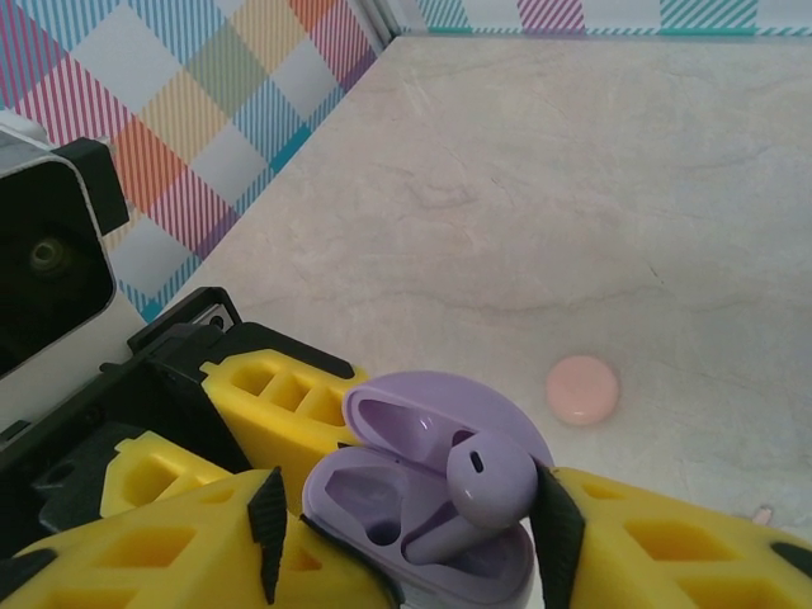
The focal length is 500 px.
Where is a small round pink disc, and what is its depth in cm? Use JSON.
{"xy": [581, 386], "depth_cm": 34.3}
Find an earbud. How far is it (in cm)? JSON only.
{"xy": [491, 475], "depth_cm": 8.3}
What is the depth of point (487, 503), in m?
0.082
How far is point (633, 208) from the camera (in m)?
0.418
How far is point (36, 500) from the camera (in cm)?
11.2
